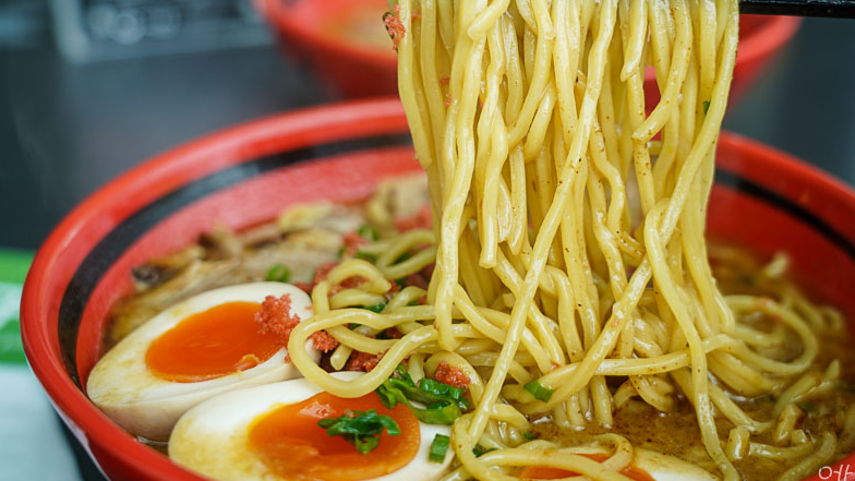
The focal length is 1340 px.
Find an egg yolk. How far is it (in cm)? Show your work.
Position in the image: (326, 451)
Endpoints: (248, 440), (420, 442)
Apparent size = sqrt((420 - 248)^2 + (442 - 440)^2) = 172 px
Actual size: about 3.7 cm
Depth = focal length * actual size / apparent size = 1340 * 3.7 / 172 = 28.8 cm
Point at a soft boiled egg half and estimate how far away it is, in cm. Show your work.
Position in the image: (193, 357)
Endpoints: (97, 405), (309, 298)
Apparent size = sqrt((309 - 97)^2 + (405 - 298)^2) = 237 px
Actual size: about 5.5 cm
Depth = focal length * actual size / apparent size = 1340 * 5.5 / 237 = 31.1 cm
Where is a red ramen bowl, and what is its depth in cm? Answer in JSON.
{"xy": [353, 10], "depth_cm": 53.7}
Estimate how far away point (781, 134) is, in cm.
49.3
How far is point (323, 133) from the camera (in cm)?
38.4
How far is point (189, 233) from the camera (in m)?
0.363
